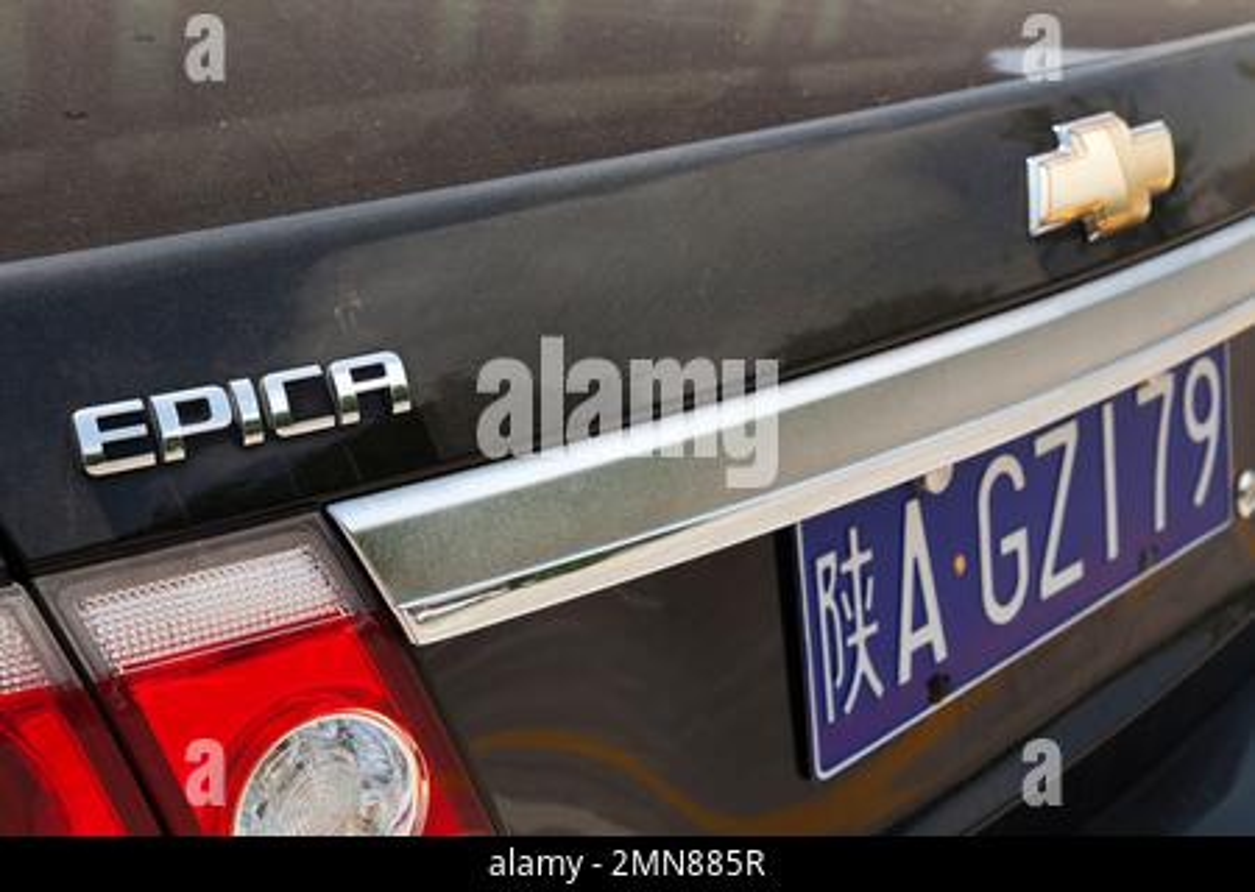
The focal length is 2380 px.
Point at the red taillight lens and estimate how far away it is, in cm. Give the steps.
Pixel: (263, 692)
Edges: (68, 575), (481, 832)
Apparent span = √((481 - 68)² + (832 - 575)²) = 486 px
Actual span ≈ 26.9 cm
Depth = focal length × actual span / apparent span = 2380 × 26.9 / 486 = 131.7 cm
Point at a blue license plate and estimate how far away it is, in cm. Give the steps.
Pixel: (1005, 553)
Edges: (810, 681), (1222, 408)
Apparent span = √((1222 - 810)² + (681 - 408)²) = 494 px
Actual span ≈ 33.6 cm
Depth = focal length × actual span / apparent span = 2380 × 33.6 / 494 = 161.9 cm
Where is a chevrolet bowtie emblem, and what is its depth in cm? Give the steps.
Pixel: (1100, 174)
Edges: (1030, 207), (1169, 143)
Apparent span = √((1169 - 1030)² + (207 - 143)²) = 153 px
Actual span ≈ 10.2 cm
Depth = focal length × actual span / apparent span = 2380 × 10.2 / 153 = 158.7 cm
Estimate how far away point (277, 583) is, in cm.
130.8
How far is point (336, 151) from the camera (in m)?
1.40
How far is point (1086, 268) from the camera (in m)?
1.60
